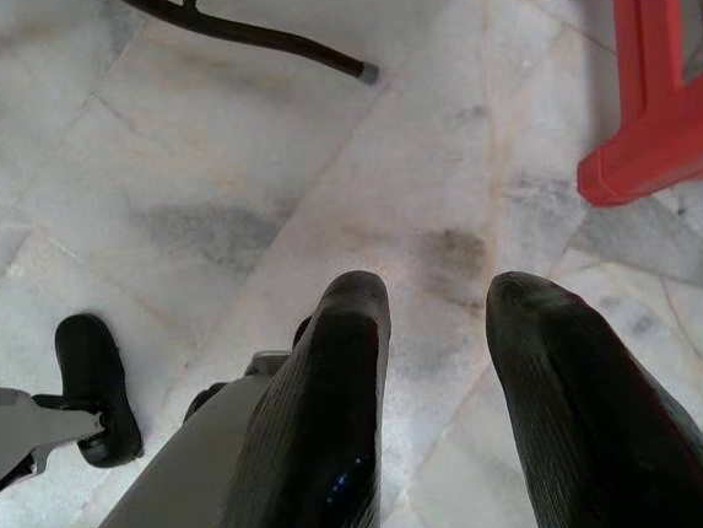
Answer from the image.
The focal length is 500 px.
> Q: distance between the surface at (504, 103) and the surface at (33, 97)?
~64.7 centimetres
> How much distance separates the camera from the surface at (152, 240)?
~66.5 centimetres
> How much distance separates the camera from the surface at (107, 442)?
~60.8 centimetres
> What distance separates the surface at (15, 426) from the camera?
~45.1 centimetres
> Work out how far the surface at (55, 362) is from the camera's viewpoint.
~66.2 centimetres
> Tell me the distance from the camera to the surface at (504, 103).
~66.5 centimetres
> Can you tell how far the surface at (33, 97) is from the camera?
~68.5 centimetres
